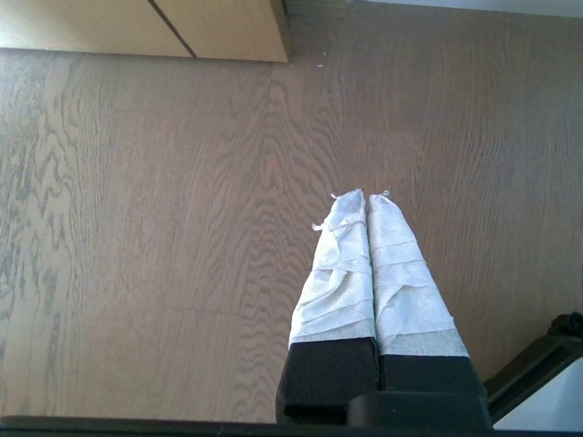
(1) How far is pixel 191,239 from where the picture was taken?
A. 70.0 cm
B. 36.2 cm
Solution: A
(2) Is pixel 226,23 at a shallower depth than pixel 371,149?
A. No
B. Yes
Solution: B
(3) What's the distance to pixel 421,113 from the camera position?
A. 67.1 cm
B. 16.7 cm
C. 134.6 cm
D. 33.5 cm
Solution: A
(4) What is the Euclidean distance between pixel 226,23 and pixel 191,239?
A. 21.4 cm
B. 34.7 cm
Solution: B
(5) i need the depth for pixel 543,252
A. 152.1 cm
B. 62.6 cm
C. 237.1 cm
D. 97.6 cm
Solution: B
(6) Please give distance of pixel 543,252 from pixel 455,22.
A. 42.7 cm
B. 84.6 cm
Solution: A
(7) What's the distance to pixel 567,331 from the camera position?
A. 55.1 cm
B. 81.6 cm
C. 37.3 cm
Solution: A
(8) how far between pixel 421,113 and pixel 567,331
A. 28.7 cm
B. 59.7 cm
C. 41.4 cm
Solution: C
